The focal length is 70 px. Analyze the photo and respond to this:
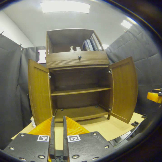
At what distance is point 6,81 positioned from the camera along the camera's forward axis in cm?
40.7

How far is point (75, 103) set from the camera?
57.3cm

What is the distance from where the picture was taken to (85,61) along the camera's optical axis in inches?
14.55

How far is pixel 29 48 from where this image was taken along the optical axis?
2.143 ft

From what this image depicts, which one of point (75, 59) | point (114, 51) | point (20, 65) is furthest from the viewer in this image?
point (114, 51)

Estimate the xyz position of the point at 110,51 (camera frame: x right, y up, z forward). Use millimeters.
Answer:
(474, 469, 933)

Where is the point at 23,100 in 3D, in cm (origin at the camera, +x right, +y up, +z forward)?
(-63.7, -26.9, 59.1)

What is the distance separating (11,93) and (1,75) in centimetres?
23.6

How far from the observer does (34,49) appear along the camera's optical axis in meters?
0.67

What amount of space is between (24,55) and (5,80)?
0.44 metres

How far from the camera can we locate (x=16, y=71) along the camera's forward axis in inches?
21.94

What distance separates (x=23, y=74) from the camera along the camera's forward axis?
0.61 meters

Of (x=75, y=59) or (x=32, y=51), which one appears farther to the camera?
(x=32, y=51)

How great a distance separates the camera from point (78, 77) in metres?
0.56

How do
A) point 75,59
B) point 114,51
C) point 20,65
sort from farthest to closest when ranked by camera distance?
point 114,51 > point 20,65 > point 75,59

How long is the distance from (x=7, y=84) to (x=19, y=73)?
243mm

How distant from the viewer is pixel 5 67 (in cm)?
39.3

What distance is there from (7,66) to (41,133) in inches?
31.04

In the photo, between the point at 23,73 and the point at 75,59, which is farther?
the point at 23,73

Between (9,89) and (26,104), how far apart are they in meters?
0.29

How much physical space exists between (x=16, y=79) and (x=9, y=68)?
0.17 meters

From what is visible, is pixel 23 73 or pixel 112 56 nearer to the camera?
pixel 23 73

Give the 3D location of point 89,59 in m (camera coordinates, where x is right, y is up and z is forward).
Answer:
(0.050, 0.126, 0.375)
